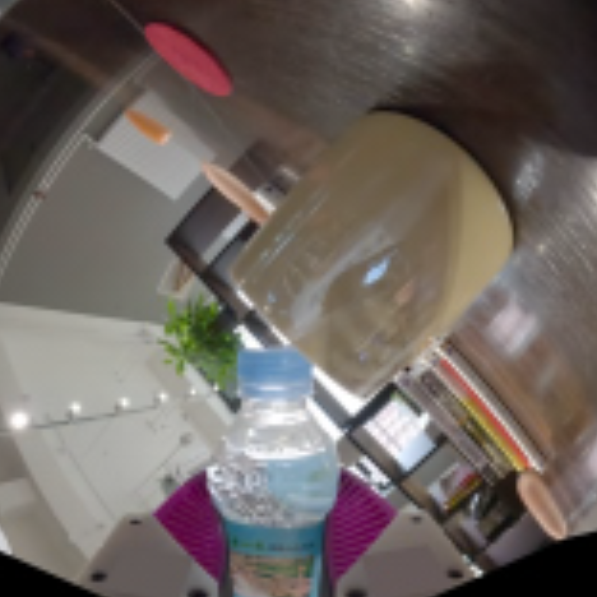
[request] dist the surface at (x=449, y=503) to the surface at (x=392, y=288)?
A) 177.8 centimeters
B) 358.2 centimeters
[reply] A)
[request] What's nearer the camera in this picture, the surface at (x=530, y=476) or the surface at (x=174, y=292)?
A) the surface at (x=530, y=476)
B) the surface at (x=174, y=292)
[reply] A)
[request] How far does the camera sit from the surface at (x=392, y=288)?
A) 25.7 centimeters
B) 18.2 centimeters
C) 12.9 centimeters
[reply] C)
[request] what depth is the surface at (x=449, y=503) at
A) 135.6 centimeters
B) 95.9 centimeters
[reply] A)
[request] what is distance of the surface at (x=197, y=74) to the camera
A) 26.9 centimeters
B) 62.1 centimeters
C) 40.9 centimeters
[reply] A)
[request] distance from camera to the surface at (x=143, y=246)?
A) 1456.5 centimeters
B) 627.0 centimeters
C) 411.4 centimeters
D) 955.6 centimeters
[reply] C)
